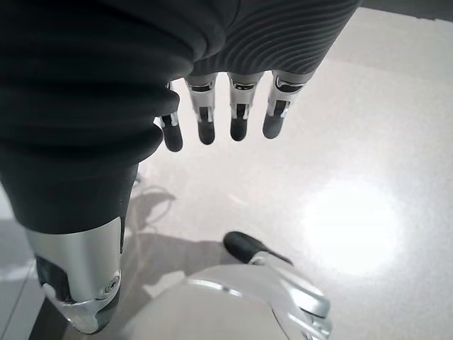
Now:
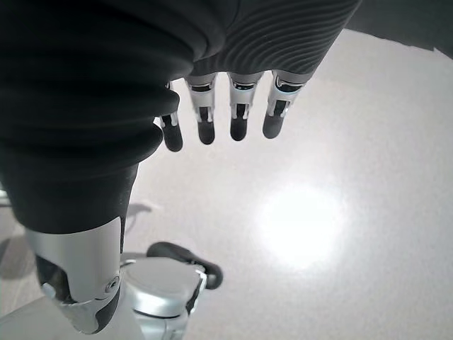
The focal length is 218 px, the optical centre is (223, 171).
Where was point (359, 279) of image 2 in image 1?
[442, 293]
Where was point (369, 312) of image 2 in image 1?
[449, 327]
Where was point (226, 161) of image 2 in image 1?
[302, 158]
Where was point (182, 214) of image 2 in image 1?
[255, 206]
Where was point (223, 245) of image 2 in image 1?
[293, 240]
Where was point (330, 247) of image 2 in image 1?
[412, 256]
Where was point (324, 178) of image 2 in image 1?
[411, 183]
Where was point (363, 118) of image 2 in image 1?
out of view
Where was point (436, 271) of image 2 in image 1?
out of view
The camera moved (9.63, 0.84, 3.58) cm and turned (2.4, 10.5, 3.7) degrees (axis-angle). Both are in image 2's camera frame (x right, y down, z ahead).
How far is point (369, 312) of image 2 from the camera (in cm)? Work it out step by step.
Match in image 1: (449, 327)
Lens distortion: too large to triangulate
Depth by eye: about 55.6 cm
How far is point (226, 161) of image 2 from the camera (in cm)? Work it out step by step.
Match in image 1: (302, 158)
Lens distortion: small
Without the rotation = (302, 158) rotated by (-2.4, -10.5, -3.7) degrees = (258, 164)
Disparity in x = 258 - 226 = 32 px
Pixels from centre = 258 - 223 = 35 px
Depth = (focal length * move right - pixels from centre * move ahead) / disparity = (218 * 9.63 - 35 * 3.58) / 32 = (2099.34 - 125.3) / 32 = 1974.04 / 32 = 61.7 cm
